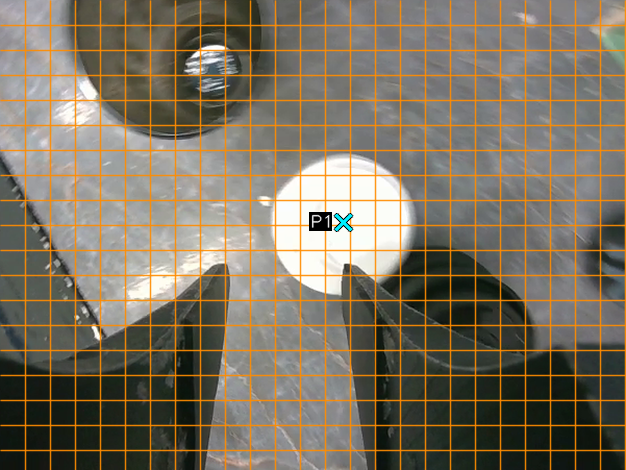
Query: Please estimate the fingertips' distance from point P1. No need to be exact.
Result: 11 centimeters
